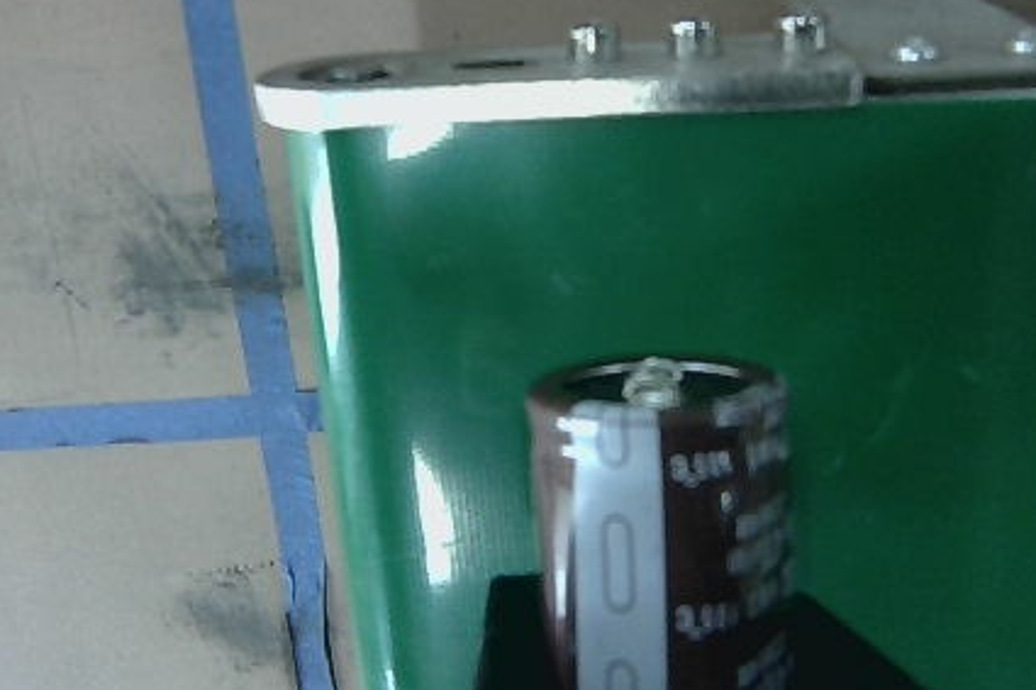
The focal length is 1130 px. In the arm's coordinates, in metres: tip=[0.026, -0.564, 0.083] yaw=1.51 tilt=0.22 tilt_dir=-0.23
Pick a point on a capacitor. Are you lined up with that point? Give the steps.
Capacitor: at (656, 454)
Going straight down, the gripper lands at: (642, 382)
Offset right in the image ≈ -0.002 m
Offset up in the image ≈ 0.048 m (measured parallel to the ground, though from here the point appears below the landing spot)
Image right, in the arm's axes = (cos(yaw), sin(yaw)) = (cos(1.51), sin(1.51)) = (0.061, 0.998)
Image up, in the arm's axes = (-sin(yaw), cos(yaw)) = (-0.998, 0.061)
Move = offset right × image right + offset up × image up = -0.002 × (0.061, 0.998) + 0.048 × (-0.998, 0.061) = (-0.048, 0.001) m
Target = tip + move = (0.026, -0.564) + (-0.048, 0.001) = (-0.022, -0.563) m
Length of the move = √((-0.048)² + 0.001²) = 0.048 m
Lined up (within 0.02 m)? 0.048 ≥ 0.02, so no
